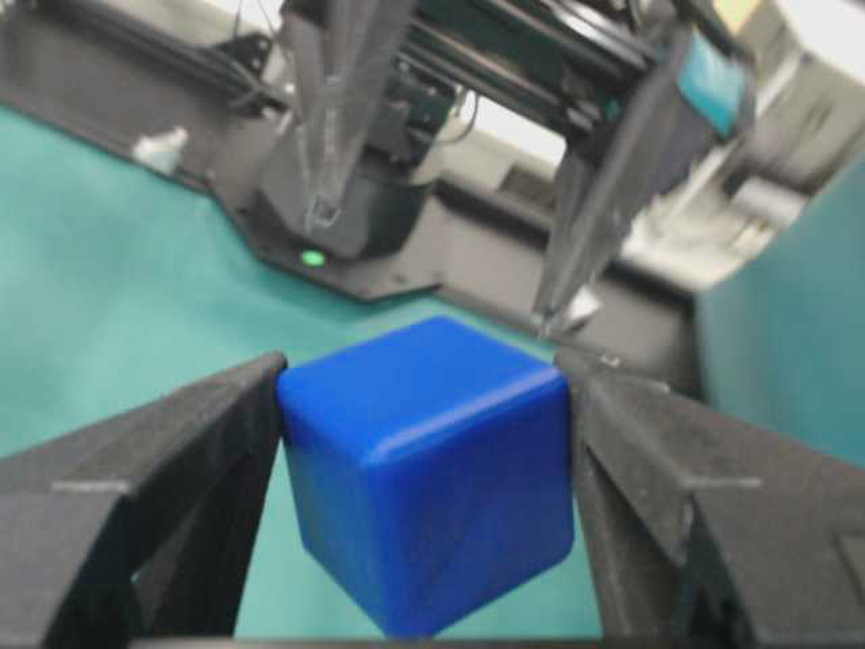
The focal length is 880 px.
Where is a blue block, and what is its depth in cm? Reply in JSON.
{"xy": [430, 467], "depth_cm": 13.4}
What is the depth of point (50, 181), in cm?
57.5
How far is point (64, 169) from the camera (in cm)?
58.7
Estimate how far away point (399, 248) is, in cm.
66.7
